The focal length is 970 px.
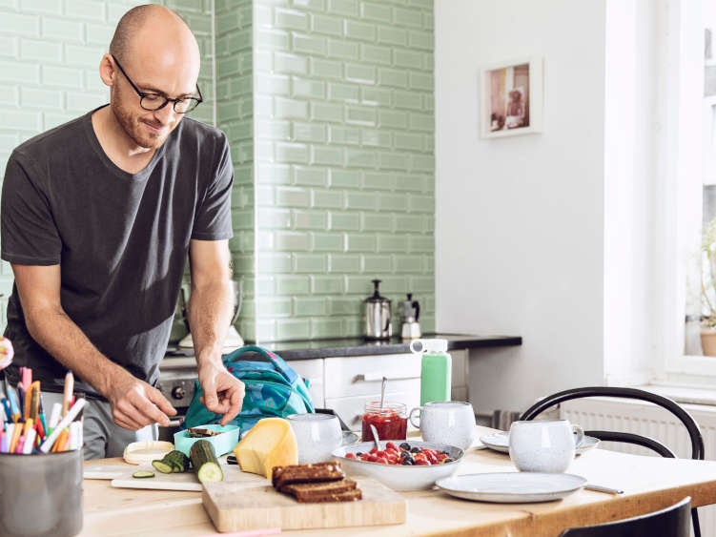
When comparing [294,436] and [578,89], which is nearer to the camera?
[294,436]

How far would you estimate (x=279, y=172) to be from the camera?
3.92 m

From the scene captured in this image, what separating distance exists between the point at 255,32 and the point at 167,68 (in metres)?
1.80

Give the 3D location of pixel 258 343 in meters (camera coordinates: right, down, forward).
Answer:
(-0.38, 0.29, 3.75)

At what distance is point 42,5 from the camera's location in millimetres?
3501

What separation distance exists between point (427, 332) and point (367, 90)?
1104mm

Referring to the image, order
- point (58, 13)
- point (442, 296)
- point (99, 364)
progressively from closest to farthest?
point (99, 364)
point (58, 13)
point (442, 296)

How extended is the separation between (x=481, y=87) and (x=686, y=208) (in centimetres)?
99

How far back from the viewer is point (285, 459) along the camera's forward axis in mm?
1622

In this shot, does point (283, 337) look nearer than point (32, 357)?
No

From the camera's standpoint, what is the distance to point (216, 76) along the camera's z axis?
4002 mm

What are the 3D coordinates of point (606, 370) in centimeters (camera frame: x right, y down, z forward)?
(95, 39, 373)

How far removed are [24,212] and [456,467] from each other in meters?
1.20

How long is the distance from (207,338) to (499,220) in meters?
2.07

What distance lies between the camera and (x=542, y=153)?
3.96 meters

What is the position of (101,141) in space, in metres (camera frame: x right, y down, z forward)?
(-0.62, -0.30, 2.31)

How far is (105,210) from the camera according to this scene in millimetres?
2306

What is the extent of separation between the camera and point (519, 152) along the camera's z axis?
4053mm

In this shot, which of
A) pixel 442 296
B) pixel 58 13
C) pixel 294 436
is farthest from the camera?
pixel 442 296

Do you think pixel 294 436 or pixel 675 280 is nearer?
pixel 294 436

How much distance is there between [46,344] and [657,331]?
99.9 inches

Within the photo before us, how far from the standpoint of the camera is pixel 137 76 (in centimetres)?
210

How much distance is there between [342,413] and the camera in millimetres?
3594
